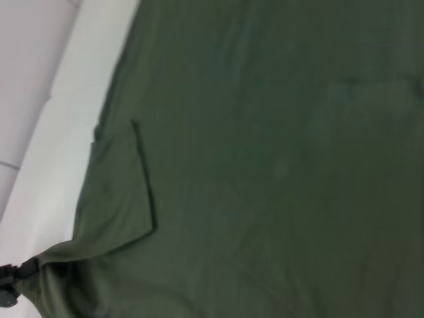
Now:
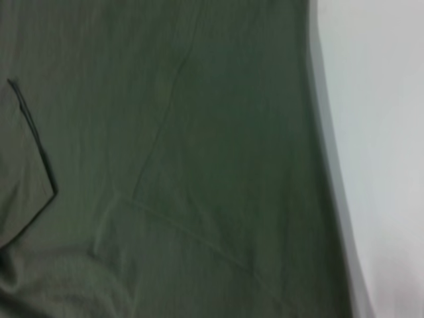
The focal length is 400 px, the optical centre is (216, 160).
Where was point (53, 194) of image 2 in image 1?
[152, 230]
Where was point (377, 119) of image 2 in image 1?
out of view
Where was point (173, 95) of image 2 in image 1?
[288, 176]
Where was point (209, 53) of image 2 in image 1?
[330, 150]
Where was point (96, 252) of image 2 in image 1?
[182, 295]
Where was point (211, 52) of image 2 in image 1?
[332, 150]
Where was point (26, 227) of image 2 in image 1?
[118, 252]
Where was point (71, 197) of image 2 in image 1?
[168, 238]
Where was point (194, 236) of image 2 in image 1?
[284, 309]
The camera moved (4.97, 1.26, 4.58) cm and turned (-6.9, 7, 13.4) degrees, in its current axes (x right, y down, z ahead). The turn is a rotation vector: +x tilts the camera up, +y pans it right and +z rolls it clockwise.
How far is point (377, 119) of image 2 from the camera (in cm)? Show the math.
In image 1: out of view, so can't triangulate
Depth by eye ≈ 21.0 cm
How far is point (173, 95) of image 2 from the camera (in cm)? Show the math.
In image 1: (288, 176)
Lens distortion: small
Corrected for the turn = (288, 176) rotated by (6.9, -7, -13.4) degrees = (235, 117)
Shift in x = 235 - 173 = 62 px
Pixels from centre = 235 - 216 = 19 px
Depth = (focal length × move right - pixels from centre × move ahead) / shift = (400 × 4.97 - 19 × 4.58) / 62 = (1988 - 87.02) / 62 = 1900.98 / 62 = 30.7 cm
